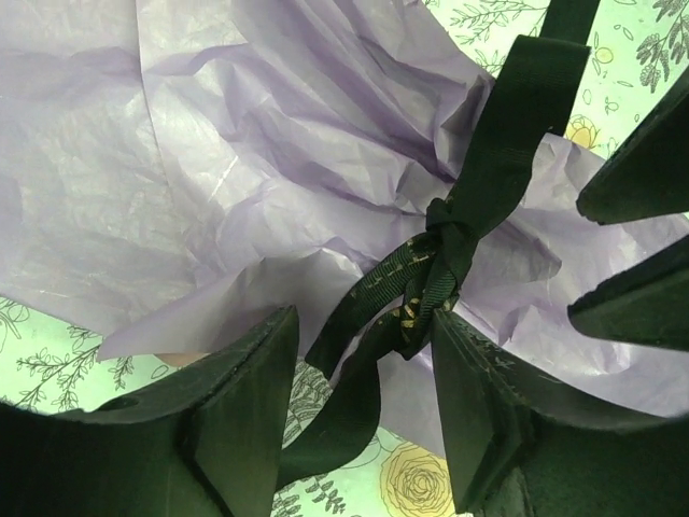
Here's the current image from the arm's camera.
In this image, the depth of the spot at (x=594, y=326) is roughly 10.8 centimetres.
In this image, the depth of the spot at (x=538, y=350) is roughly 18.9 centimetres.
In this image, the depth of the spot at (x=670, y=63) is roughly 23.2 centimetres.
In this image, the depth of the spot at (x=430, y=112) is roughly 17.3 centimetres.
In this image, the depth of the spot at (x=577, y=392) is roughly 7.7 centimetres.
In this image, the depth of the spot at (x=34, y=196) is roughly 18.3 centimetres.
